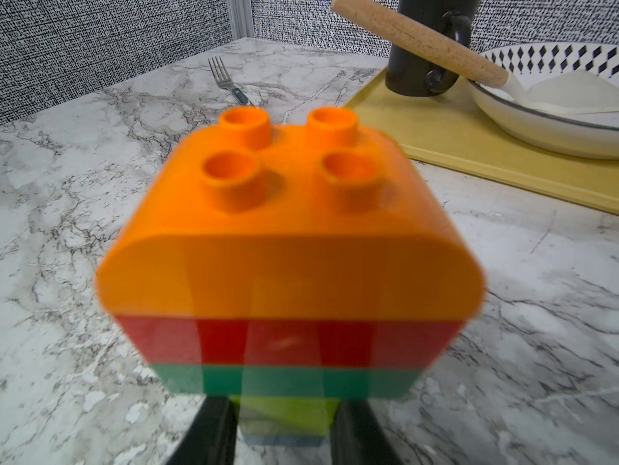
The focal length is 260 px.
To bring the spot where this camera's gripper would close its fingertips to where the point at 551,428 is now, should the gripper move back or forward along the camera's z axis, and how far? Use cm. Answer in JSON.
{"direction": "forward", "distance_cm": 3.1}

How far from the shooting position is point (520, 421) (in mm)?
128

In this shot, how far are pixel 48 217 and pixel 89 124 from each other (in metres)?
0.195

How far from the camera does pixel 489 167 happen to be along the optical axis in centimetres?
23.3

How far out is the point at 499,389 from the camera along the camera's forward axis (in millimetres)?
136

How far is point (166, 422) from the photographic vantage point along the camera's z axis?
12.0 cm

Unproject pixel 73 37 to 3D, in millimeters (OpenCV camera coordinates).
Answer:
(-427, -329, 411)

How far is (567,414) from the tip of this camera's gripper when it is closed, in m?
0.130

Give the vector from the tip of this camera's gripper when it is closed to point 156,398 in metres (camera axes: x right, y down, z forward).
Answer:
(-0.067, 0.031, 0.030)

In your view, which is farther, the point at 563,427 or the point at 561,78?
the point at 561,78

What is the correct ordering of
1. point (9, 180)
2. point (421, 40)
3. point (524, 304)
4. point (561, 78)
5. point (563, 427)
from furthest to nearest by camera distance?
1. point (561, 78)
2. point (9, 180)
3. point (421, 40)
4. point (524, 304)
5. point (563, 427)

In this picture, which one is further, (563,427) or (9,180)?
(9,180)

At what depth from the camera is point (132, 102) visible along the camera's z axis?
0.383 meters

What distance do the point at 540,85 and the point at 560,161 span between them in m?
0.118

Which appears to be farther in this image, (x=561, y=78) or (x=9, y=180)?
(x=561, y=78)

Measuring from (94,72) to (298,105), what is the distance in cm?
43.7

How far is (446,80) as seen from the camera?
0.961 ft

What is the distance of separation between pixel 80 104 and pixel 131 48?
0.186m

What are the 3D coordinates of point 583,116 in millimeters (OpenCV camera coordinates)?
(263, -105, 284)

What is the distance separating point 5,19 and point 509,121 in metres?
0.693

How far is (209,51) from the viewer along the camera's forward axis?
0.575 meters

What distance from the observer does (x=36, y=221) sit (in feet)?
0.685

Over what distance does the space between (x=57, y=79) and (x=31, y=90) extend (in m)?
0.044

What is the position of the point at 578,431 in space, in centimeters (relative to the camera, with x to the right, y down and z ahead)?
(11.2, 7.8, 12.7)

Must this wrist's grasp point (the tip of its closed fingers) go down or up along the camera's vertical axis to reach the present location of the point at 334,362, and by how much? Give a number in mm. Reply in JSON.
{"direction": "up", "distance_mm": 21}

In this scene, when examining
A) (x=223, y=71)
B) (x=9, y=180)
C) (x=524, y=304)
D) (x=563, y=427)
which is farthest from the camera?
(x=223, y=71)

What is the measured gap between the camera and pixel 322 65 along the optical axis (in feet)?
1.522
